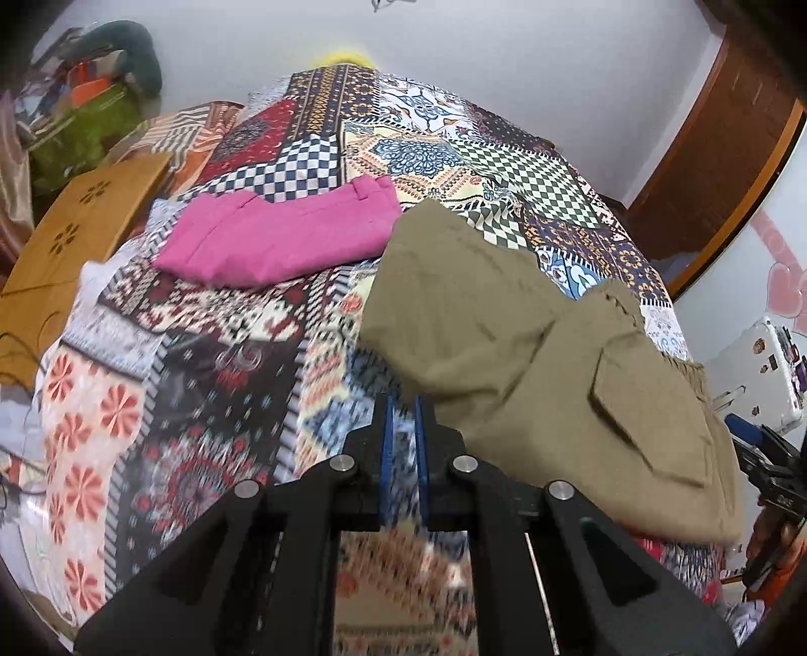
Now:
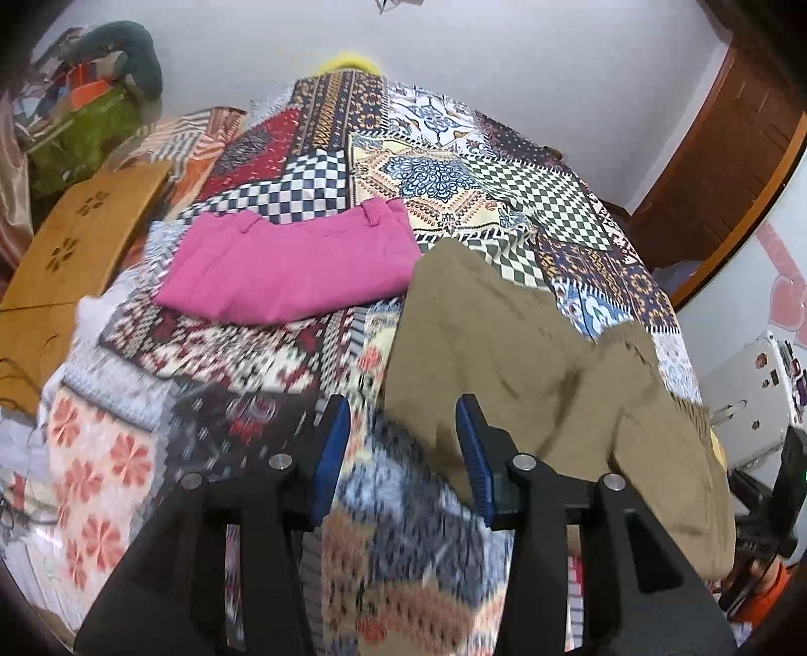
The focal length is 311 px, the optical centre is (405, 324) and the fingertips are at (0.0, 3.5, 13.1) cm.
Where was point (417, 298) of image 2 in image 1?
[395, 250]
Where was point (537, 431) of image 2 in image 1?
[513, 366]
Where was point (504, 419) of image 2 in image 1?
[479, 356]
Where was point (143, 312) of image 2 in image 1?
[142, 274]
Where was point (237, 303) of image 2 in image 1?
[230, 265]
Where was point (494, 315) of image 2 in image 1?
[472, 267]
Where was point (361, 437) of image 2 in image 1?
[340, 374]
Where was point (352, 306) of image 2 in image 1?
[339, 265]
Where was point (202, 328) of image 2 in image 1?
[196, 291]
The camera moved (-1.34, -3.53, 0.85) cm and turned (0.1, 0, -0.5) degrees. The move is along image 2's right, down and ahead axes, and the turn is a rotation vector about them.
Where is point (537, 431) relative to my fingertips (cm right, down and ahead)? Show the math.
Same point in image 1: (513, 366)
Lens distortion: too large to triangulate
Estimated depth ≈ 16.6 cm
Right of the camera ≈ 8.0 cm
Down from the camera ≈ 6.4 cm
Offset = (right, down, depth) - fingertips = (8.0, 6.4, 16.6) - (0.0, 3.5, 13.1) = (8.0, 2.9, 3.5) cm
Would closing now pinch that exact spot? no
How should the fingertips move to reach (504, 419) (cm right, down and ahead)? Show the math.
Same point in image 1: (479, 356)
Lens distortion: too large to triangulate
Estimated depth ≈ 16.9 cm
Right of the camera ≈ 5.8 cm
Down from the camera ≈ 5.5 cm
Offset = (right, down, depth) - fingertips = (5.8, 5.5, 16.9) - (0.0, 3.5, 13.1) = (5.8, 2.0, 3.8) cm
Would closing now pinch that exact spot? no
